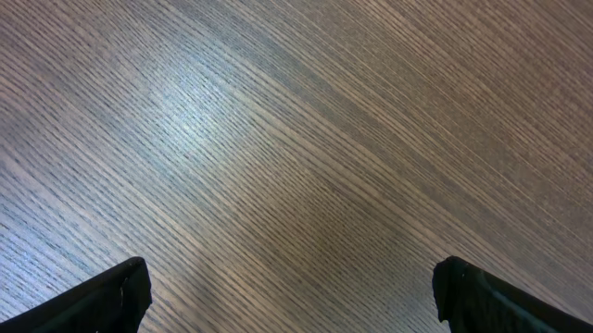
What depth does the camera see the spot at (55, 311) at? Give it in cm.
around 6.2 cm

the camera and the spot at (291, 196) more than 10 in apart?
no

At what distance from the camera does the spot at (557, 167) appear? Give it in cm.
around 17.2 cm

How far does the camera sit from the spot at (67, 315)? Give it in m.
around 0.063 m

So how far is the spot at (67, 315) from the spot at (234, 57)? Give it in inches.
around 5.0 in

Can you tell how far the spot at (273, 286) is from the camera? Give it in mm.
around 149 mm

